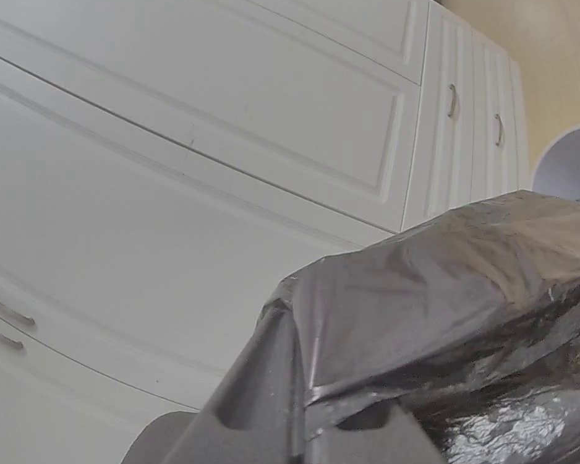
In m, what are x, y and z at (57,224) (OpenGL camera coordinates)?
(-0.376, -0.007, -0.463)

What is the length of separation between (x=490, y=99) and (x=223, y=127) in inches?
30.93

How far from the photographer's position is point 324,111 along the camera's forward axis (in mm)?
628

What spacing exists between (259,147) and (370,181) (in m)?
0.235

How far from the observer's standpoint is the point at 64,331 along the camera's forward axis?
451 millimetres

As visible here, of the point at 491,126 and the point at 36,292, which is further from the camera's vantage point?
the point at 491,126

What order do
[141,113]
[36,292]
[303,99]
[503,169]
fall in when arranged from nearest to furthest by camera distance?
1. [36,292]
2. [141,113]
3. [303,99]
4. [503,169]

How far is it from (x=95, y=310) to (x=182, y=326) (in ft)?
0.453

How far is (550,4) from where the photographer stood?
754mm

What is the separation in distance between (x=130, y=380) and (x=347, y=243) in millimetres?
434

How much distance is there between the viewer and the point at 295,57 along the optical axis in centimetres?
62.6

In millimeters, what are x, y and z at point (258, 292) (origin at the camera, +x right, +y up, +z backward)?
(-53, -102, -547)

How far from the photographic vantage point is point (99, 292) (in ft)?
1.555

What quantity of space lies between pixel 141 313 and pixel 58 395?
0.197 metres

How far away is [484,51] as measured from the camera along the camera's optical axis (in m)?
0.832

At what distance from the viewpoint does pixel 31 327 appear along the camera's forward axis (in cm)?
43.5

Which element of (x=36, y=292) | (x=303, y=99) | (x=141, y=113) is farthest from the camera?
(x=303, y=99)

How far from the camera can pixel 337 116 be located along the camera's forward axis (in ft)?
2.085

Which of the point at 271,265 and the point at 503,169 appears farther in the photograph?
the point at 503,169

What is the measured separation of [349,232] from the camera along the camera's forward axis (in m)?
0.608

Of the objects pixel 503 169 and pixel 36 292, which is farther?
pixel 503 169

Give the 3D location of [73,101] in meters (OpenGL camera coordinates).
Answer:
(-0.399, 0.213, -0.484)

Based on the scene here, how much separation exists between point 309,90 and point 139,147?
36.0cm
